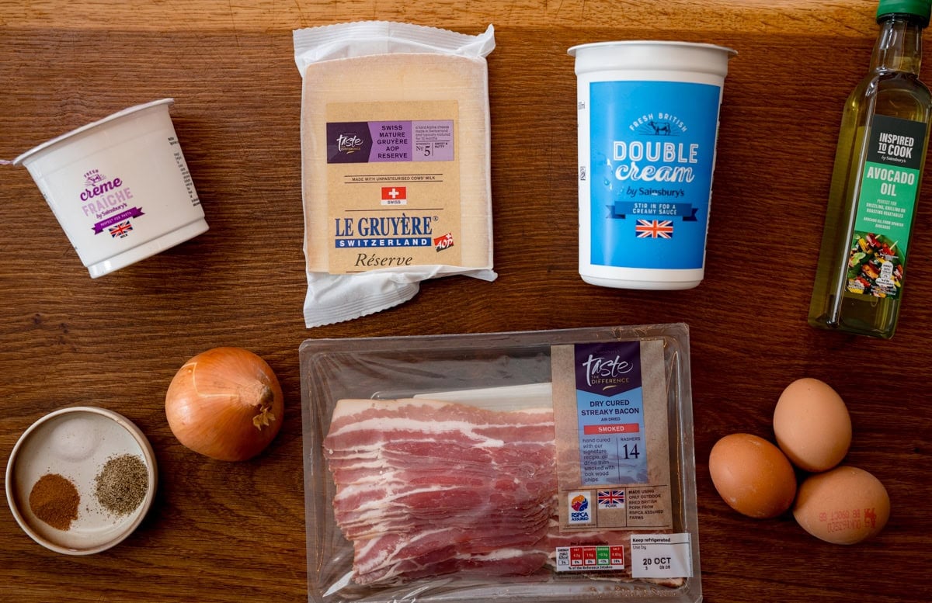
Operator: Does the brown onion measure less than 30 millimetres from side to side?
a. No
b. Yes
Robot: a. No
Operator: How wide is the brown egg at pixel column 812, row 425 from the gripper's point of view?
a. 25 millimetres
b. 45 millimetres
Robot: b. 45 millimetres
Operator: What's the length of the vector from the cheese plastic wrapper at pixel column 391, row 164 to the egg shell at pixel column 843, row 505?
a. 102 millimetres
b. 56 millimetres
c. 337 millimetres
d. 185 millimetres
Robot: c. 337 millimetres
